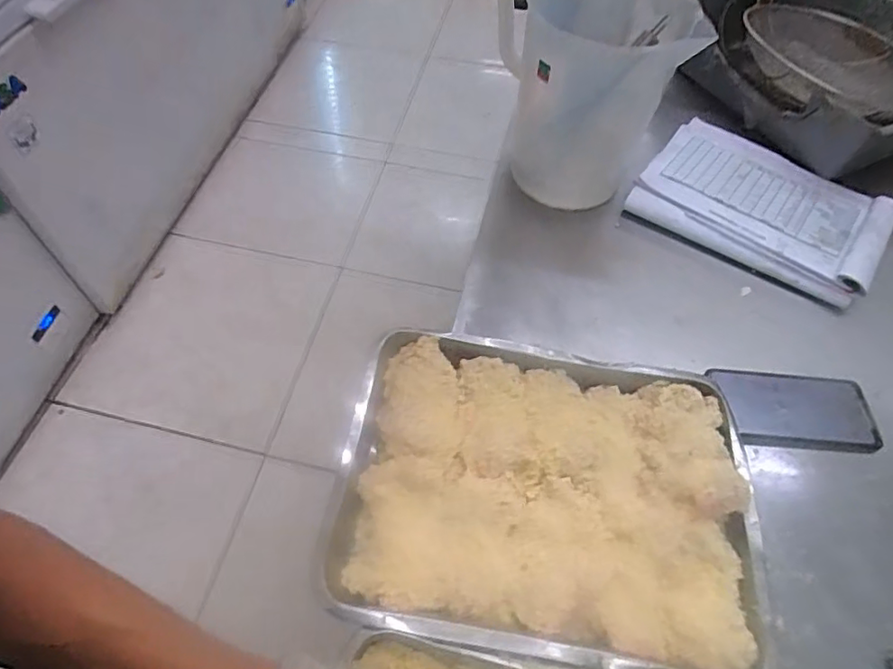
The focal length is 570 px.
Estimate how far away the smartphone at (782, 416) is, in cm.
62.3
